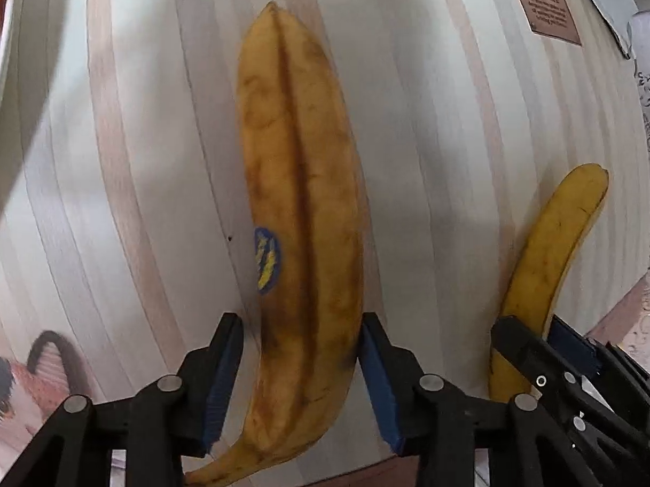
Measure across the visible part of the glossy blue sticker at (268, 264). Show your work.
Actual span ~ 1.8 cm
Edge pixels: (266, 228), (270, 288)
Span in the image = sqrt((270 - 266)**2 + (288 - 228)**2) = 60 px
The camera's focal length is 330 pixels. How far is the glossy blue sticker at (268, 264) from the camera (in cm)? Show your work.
Distance from the camera = focal length * actual span / span in the image = 330 * 1.8 / 60 = 9.9 cm
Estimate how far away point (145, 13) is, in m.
0.087
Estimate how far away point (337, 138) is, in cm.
7.8
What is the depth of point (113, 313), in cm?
9.9
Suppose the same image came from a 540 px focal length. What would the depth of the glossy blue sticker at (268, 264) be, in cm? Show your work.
Distance from the camera = focal length * actual span / span in the image = 540 * 1.8 / 60 = 16.2 cm
